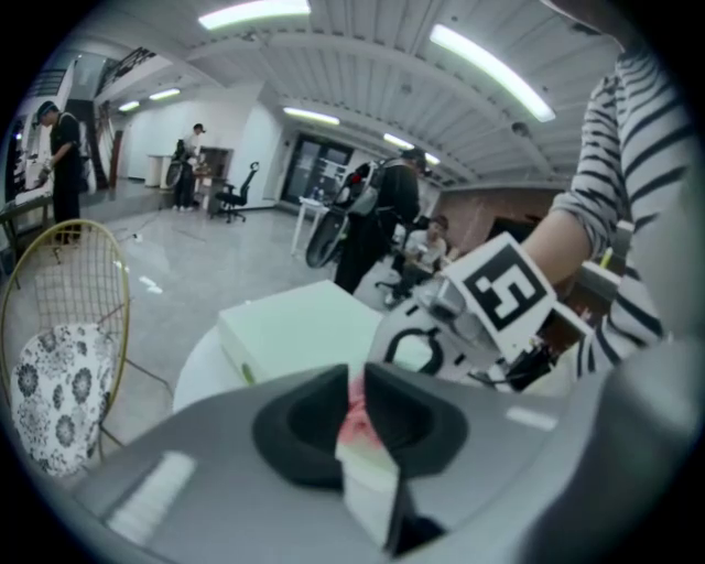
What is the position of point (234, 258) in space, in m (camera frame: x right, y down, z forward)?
(-1.331, -0.284, 1.607)

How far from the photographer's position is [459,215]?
10.649ft

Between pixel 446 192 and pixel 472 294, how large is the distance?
16.900 ft

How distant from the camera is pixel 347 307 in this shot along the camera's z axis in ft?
1.054

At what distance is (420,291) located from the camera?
0.506ft

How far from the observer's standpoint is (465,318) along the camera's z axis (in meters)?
0.123

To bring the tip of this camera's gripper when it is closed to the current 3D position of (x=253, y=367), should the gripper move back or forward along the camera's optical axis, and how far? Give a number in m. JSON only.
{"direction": "forward", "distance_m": 0.055}

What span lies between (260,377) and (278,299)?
13.2cm

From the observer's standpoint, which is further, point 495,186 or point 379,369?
point 495,186

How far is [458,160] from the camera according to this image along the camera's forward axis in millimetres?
2751

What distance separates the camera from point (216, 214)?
8.090 feet

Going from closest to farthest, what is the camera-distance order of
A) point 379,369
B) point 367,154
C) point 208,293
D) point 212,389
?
point 379,369
point 212,389
point 208,293
point 367,154

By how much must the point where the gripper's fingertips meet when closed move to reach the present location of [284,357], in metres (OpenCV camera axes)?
(-0.091, 0.035, 0.072)

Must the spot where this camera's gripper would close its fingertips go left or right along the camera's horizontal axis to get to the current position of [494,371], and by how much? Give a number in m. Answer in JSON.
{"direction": "right", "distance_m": 1.398}

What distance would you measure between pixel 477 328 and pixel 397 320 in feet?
0.243

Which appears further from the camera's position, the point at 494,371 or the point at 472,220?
the point at 472,220

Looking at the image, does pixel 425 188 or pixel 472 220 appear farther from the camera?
pixel 425 188

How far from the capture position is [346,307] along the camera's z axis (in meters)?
0.320

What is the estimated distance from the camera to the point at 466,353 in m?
0.129

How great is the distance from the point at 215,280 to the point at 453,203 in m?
4.757

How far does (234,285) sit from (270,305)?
1.370 metres

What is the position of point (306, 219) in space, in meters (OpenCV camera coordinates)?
(-1.272, -1.718, 4.208)

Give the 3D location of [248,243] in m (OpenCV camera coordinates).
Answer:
(-1.439, -0.544, 2.017)

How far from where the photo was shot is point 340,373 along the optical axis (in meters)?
0.093

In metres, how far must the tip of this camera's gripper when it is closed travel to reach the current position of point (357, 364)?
0.121

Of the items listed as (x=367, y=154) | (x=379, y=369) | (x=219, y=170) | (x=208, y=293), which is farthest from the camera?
(x=367, y=154)

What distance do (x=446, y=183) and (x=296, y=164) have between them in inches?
161.91
